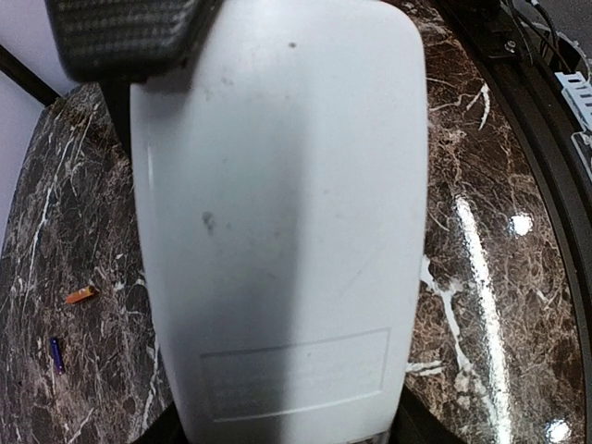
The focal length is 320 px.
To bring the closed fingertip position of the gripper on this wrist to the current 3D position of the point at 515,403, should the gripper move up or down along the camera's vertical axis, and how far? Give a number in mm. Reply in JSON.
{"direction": "down", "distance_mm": 68}

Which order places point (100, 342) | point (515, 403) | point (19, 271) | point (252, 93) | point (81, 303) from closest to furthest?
1. point (252, 93)
2. point (515, 403)
3. point (100, 342)
4. point (81, 303)
5. point (19, 271)

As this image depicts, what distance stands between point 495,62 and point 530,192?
0.142m

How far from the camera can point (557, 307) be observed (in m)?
0.163

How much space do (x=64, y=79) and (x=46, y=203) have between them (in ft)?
1.081

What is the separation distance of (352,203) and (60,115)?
608mm

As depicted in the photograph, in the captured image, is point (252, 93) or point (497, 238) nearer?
point (252, 93)

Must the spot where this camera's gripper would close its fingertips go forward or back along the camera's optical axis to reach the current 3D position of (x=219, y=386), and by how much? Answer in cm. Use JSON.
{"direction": "back", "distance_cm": 3.8}

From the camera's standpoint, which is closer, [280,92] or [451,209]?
[280,92]

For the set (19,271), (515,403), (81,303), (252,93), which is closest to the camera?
(252,93)

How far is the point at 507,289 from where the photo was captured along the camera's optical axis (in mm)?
181

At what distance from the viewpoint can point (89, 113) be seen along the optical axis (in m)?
0.406

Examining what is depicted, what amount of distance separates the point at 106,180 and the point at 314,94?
36.0 cm

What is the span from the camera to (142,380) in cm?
23.4

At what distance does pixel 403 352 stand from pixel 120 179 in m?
0.347

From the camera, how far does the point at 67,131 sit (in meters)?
0.412

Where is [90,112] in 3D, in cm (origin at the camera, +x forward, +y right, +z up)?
(40.6, -30.7, 17.2)

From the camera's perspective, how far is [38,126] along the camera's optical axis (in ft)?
1.551

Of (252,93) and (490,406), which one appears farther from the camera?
(490,406)

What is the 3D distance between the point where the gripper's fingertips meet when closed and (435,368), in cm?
13.5

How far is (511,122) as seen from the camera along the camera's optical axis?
21.6 centimetres

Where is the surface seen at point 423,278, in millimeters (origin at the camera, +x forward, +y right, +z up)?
(202, 92, -38)

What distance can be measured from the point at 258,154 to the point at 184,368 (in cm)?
4.1

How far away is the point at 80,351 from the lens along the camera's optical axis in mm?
264

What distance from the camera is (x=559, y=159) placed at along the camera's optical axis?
0.635 feet

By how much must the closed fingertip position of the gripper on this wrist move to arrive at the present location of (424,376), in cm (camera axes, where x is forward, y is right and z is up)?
(8.7, 8.7, -4.7)

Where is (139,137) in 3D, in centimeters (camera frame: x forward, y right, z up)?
(4.4, -2.3, 1.3)
